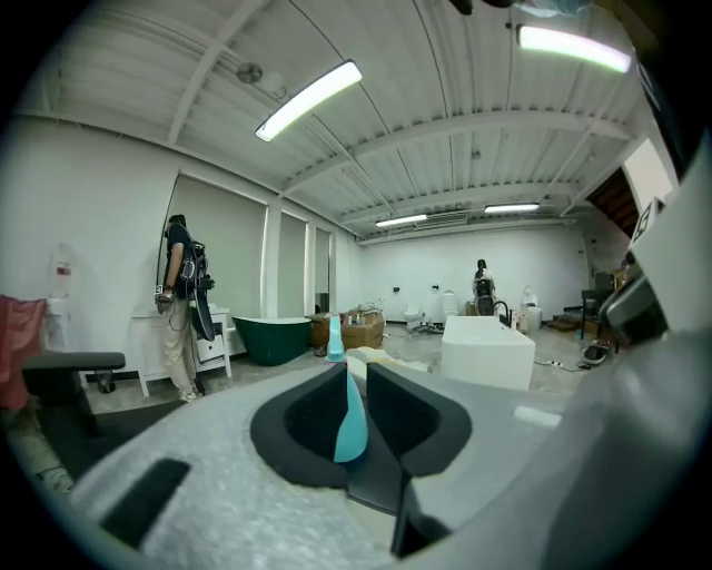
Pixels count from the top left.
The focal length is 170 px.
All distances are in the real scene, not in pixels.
<question>Let me check the distance from the point at (477, 318) to the point at (492, 272). Round it.</question>
<answer>About 250 cm.</answer>
<question>what depth is the point at (328, 336) at
Round it.</question>
<answer>About 269 cm.</answer>
<question>How much is the distance from the point at (383, 133) to the point at (491, 290)? Round it.</question>
<answer>About 322 cm.</answer>
<question>I need the actual distance from the point at (337, 213) to the point at (328, 336), not the on-screen one. Round it.</question>
<answer>About 296 cm.</answer>
